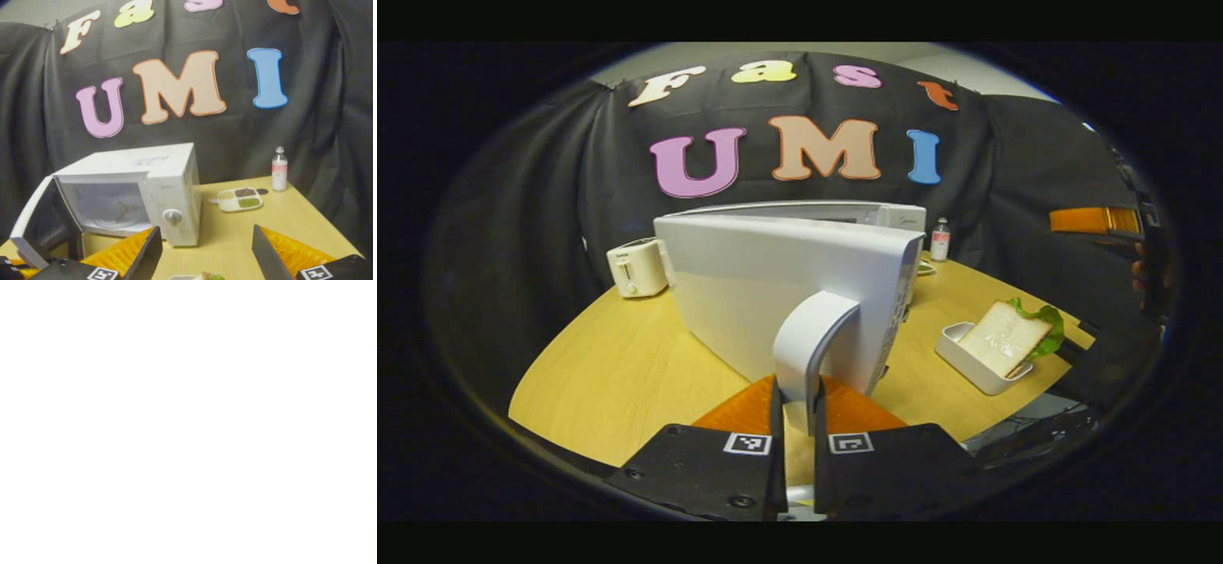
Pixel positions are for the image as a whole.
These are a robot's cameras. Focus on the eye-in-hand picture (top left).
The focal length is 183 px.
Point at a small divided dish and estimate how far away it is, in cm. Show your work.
Pixel: (237, 199)
Edge pixels: (216, 202), (261, 197)
Apparent size = sqrt((261 - 216)**2 + (202 - 197)**2) = 45 px
True size ~ 17.0 cm
Depth = focal length * true size / apparent size = 183 * 17.0 / 45 = 69.1 cm
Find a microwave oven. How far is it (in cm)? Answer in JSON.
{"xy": [149, 189], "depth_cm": 38.4}
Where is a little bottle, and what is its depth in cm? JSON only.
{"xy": [280, 169], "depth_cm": 66.5}
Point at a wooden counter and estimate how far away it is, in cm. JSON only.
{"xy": [236, 239], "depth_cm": 46.1}
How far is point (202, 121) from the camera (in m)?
0.767
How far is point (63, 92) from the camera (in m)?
0.701
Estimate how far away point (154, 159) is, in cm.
52.4
